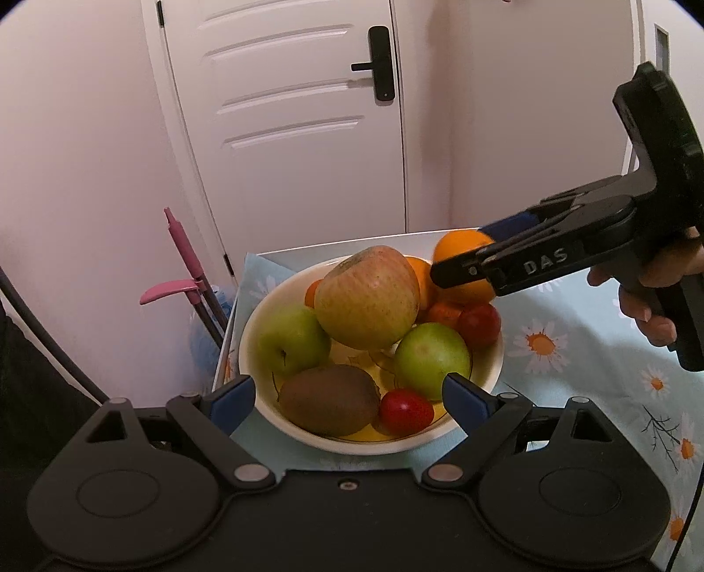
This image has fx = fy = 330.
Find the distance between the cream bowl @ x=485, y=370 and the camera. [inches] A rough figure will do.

It's roughly 8 inches from the lens.

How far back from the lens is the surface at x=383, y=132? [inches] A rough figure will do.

The camera is 40 inches from the surface at x=383, y=132.

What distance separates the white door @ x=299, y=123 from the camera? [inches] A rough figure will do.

Estimated at 39 inches.

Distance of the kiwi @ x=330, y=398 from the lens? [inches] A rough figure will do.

8 inches or so.

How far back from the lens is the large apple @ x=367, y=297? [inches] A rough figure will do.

7 inches from the camera.

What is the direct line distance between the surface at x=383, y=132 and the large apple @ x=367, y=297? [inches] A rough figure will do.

About 40 inches.

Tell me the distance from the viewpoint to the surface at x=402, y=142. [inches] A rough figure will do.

Approximately 41 inches.

